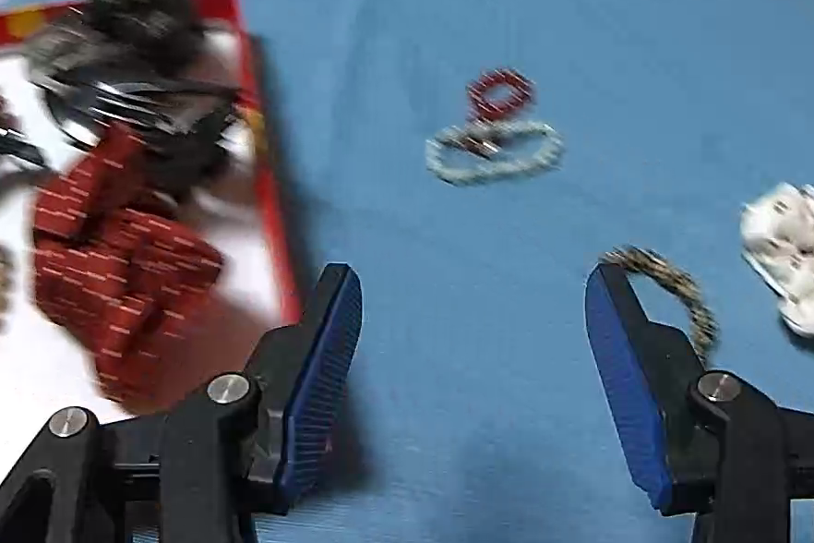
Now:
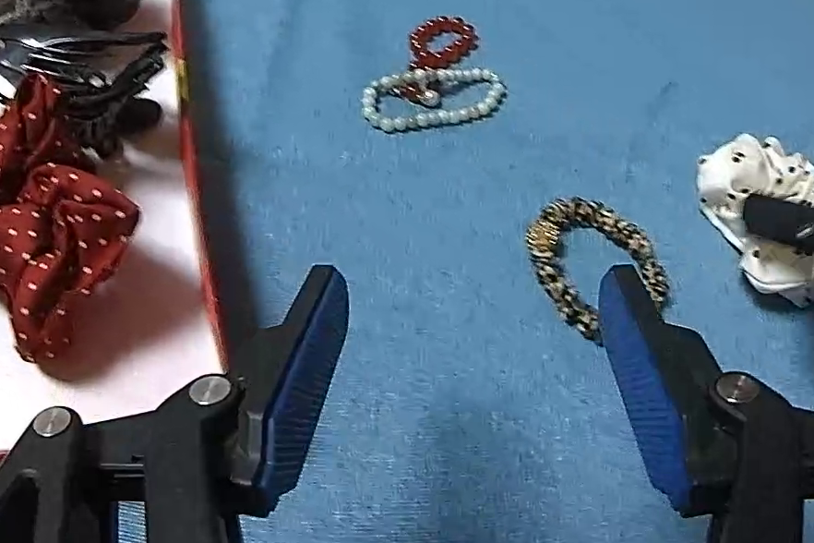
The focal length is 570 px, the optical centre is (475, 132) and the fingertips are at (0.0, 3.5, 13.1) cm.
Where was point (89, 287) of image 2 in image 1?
[179, 333]
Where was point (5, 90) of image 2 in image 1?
[80, 134]
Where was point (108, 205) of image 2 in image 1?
[194, 253]
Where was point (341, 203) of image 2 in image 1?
[407, 251]
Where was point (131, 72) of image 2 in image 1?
[209, 122]
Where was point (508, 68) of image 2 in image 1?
[563, 122]
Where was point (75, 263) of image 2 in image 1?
[159, 308]
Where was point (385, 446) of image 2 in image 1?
[431, 477]
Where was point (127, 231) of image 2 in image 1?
[211, 278]
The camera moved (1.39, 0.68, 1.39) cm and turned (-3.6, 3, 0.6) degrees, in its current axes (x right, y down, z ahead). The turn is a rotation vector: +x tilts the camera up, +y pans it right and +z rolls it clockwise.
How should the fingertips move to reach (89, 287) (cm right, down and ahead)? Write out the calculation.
Same point in image 1: (179, 333)
Lens distortion: too large to triangulate
Depth ≈ 13.6 cm
Right of the camera ≈ -11.4 cm
Down from the camera ≈ 4.6 cm
From the fingertips = (right, down, depth) - fingertips = (-11.4, 4.6, 13.6) - (0.0, 3.5, 13.1) = (-11.4, 1.1, 0.5) cm
If I closed now, would that point be between the fingertips? no
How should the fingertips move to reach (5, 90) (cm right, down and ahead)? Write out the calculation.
Same point in image 1: (80, 134)
Lens distortion: too large to triangulate
Depth ≈ 17.8 cm
Right of the camera ≈ -19.7 cm
Down from the camera ≈ -1.8 cm
From the fingertips = (right, down, depth) - fingertips = (-19.7, -1.8, 17.8) - (0.0, 3.5, 13.1) = (-19.7, -5.3, 4.7) cm
If I closed now, would that point be between the fingertips? no
